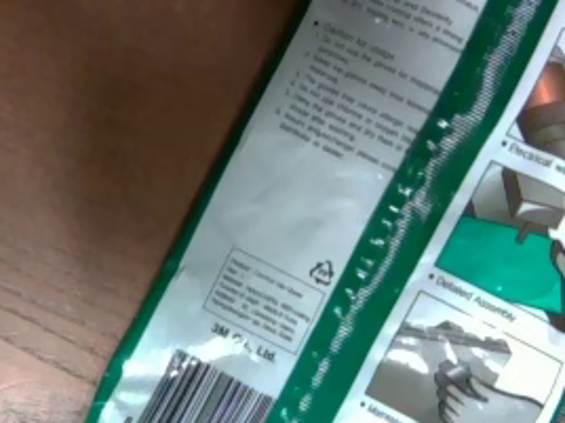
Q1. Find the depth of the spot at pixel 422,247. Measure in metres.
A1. The camera is 0.231 m from the spot at pixel 422,247.

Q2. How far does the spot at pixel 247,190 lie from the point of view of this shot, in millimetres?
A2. That's 226 mm.

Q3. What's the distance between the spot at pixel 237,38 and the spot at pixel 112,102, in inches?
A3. approx 1.9 in

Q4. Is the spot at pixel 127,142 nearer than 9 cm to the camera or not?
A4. no

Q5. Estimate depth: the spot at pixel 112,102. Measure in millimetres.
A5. Roughly 226 mm.

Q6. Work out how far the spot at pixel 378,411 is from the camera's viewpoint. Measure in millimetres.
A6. 228 mm.

